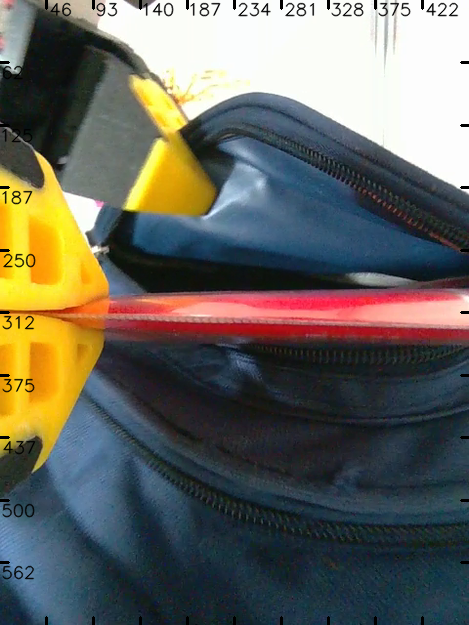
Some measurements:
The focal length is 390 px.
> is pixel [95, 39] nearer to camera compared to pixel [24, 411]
no
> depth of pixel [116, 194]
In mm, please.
around 173 mm
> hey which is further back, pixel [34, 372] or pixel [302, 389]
pixel [302, 389]
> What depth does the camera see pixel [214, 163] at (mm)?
around 182 mm
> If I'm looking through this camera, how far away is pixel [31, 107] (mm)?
around 159 mm
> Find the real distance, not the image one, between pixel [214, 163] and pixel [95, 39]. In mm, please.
around 68 mm
